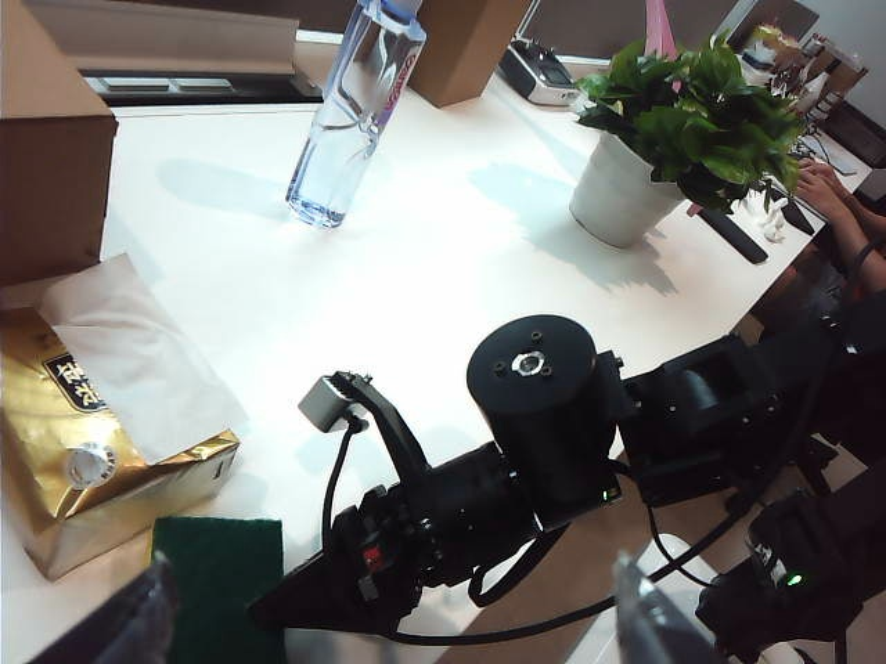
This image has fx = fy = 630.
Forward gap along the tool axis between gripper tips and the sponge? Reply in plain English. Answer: That'd be 166 mm.
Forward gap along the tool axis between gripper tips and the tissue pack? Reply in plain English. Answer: That'd be 162 mm.
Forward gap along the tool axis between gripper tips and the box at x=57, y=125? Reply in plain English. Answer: That'd be 242 mm.
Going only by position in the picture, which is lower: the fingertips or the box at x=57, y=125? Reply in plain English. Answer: The fingertips are lower in the picture.
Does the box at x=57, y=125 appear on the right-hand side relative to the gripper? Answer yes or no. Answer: No.
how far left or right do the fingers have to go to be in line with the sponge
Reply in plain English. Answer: Around 112 mm left.
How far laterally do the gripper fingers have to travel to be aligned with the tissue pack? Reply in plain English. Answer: That's 171 mm left.
